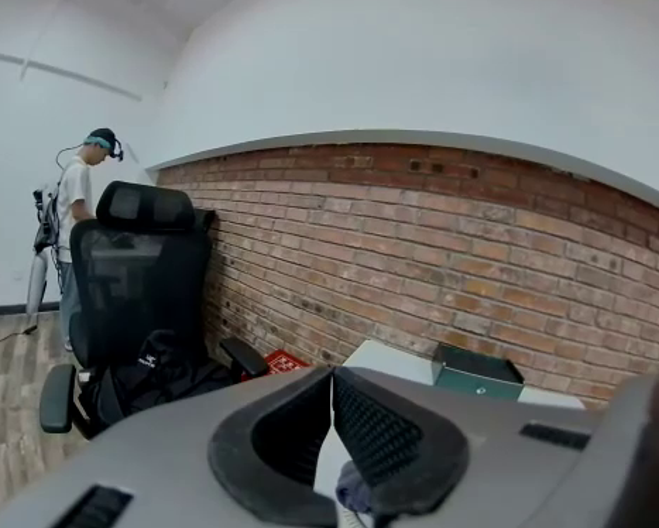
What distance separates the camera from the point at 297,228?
2.950 ft

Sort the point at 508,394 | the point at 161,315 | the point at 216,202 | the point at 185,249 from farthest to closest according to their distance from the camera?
the point at 216,202
the point at 185,249
the point at 161,315
the point at 508,394

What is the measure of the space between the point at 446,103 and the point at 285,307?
95.6cm

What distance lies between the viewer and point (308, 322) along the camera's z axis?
0.88m

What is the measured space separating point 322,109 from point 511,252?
2.579 ft

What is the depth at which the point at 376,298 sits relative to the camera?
0.74m

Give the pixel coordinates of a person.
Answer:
[75, 191]

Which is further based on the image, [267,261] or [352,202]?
[267,261]

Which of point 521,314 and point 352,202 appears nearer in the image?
point 521,314

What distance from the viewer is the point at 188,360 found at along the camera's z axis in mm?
683

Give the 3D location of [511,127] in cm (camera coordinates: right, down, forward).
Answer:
(47.8, -35.7, 39.6)

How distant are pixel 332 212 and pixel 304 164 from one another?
0.27 m

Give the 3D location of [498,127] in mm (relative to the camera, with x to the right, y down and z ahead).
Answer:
(447, -359, 413)

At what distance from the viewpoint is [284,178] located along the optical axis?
36.70 inches

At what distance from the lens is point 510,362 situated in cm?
50.6

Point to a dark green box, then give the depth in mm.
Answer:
(480, 370), 471 mm

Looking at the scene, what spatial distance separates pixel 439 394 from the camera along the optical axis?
0.240 feet

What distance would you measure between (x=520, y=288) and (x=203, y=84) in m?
2.09

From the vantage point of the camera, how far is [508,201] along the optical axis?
0.53 meters
